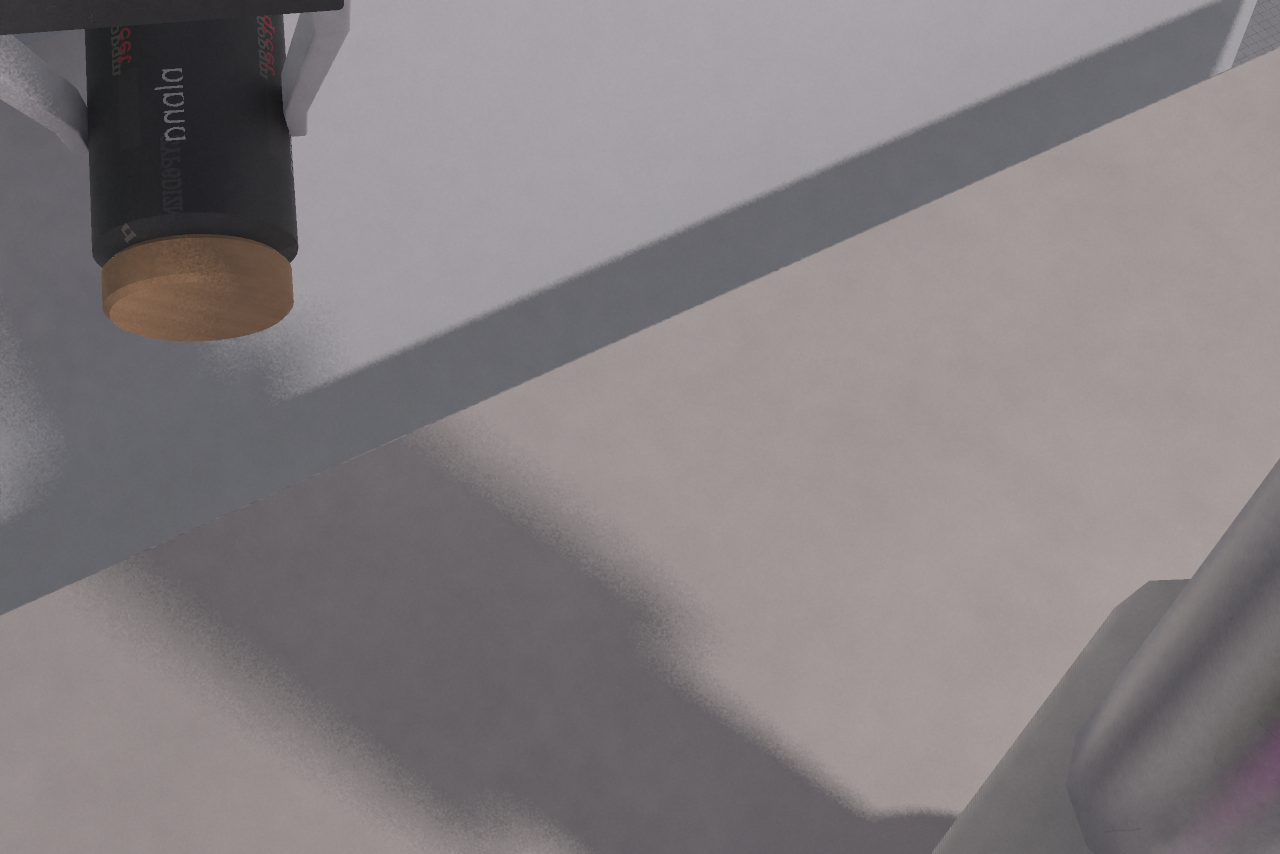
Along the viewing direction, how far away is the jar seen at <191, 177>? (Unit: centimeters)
53.6 cm
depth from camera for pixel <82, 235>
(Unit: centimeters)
71.6 cm
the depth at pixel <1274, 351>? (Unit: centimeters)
81.8 cm
